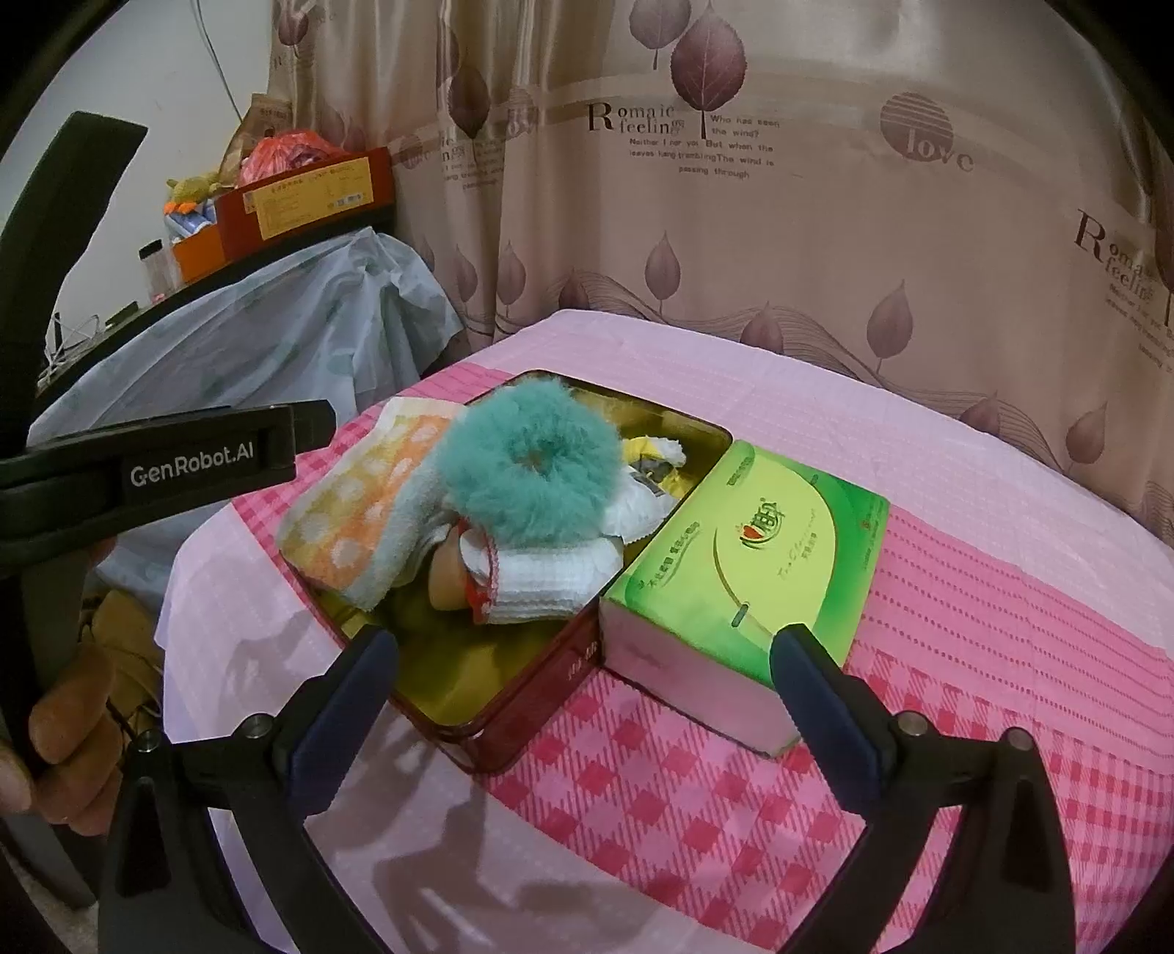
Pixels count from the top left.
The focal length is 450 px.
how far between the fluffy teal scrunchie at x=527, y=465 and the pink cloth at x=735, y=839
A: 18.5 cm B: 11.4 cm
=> A
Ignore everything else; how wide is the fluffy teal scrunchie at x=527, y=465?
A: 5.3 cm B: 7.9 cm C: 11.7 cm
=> B
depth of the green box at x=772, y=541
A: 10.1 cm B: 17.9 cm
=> B
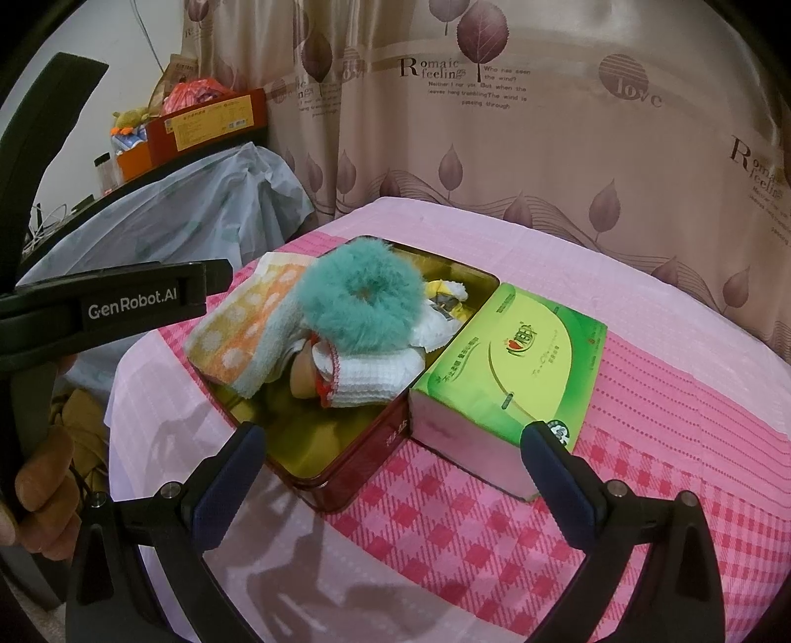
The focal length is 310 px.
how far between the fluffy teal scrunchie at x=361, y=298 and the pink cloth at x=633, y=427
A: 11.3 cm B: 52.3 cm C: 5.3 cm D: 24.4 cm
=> D
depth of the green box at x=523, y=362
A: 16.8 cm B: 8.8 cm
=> A
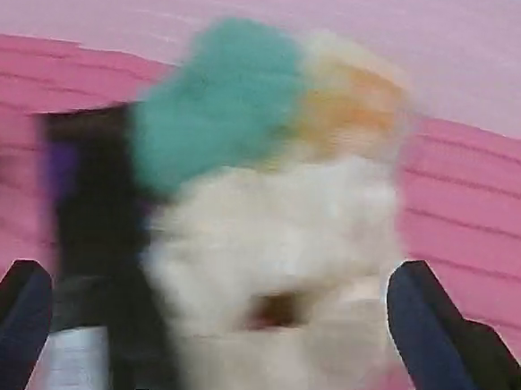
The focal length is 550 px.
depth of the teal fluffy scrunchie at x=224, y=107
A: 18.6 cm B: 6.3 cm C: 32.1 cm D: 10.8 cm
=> A
